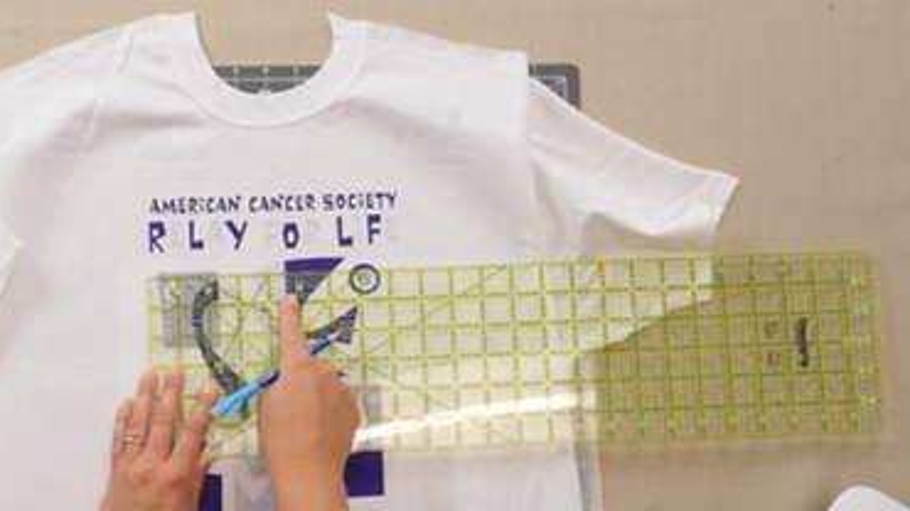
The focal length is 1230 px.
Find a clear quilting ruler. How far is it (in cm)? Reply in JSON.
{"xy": [554, 347], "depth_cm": 102.8}
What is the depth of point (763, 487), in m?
1.040
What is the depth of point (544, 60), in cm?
105.9
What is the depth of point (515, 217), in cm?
102.5
